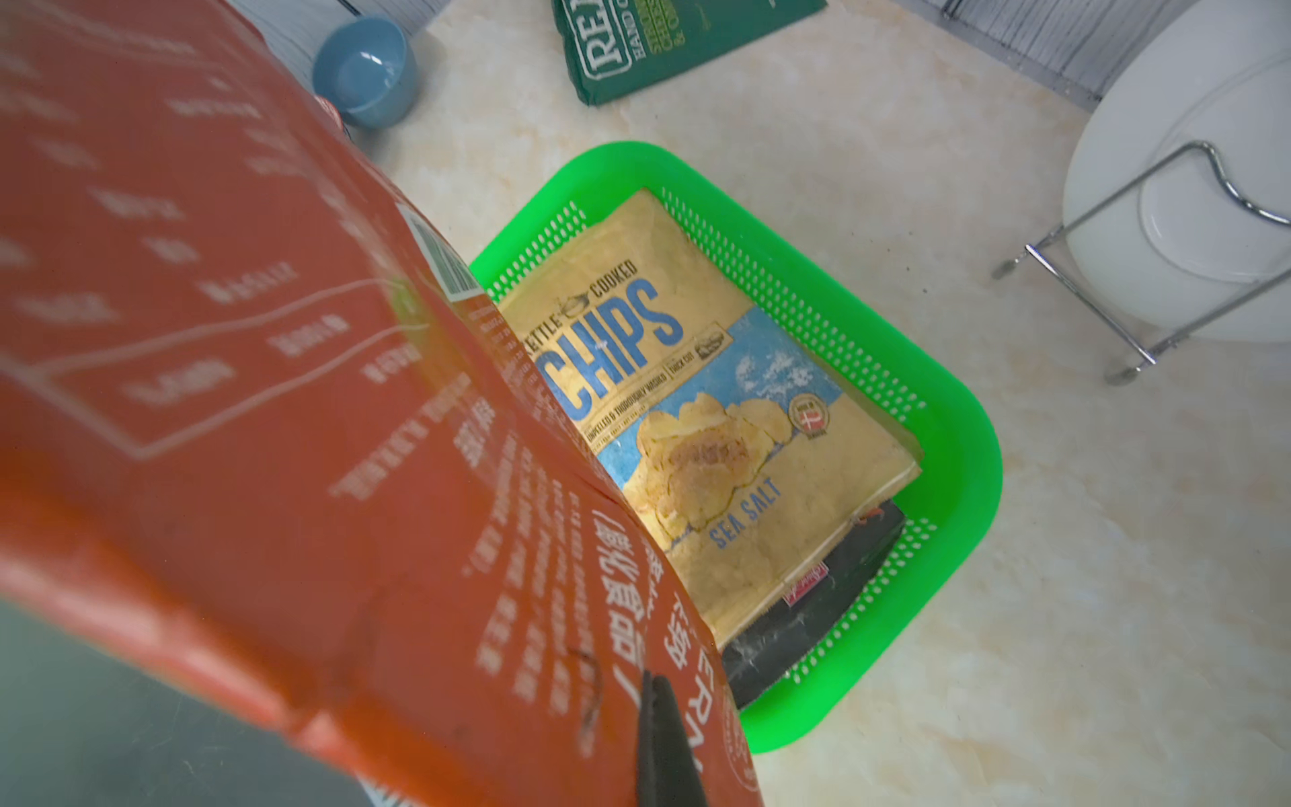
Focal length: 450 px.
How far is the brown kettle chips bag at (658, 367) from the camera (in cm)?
31.5
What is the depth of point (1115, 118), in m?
0.28
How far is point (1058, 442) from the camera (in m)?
0.35
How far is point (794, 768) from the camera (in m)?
0.34
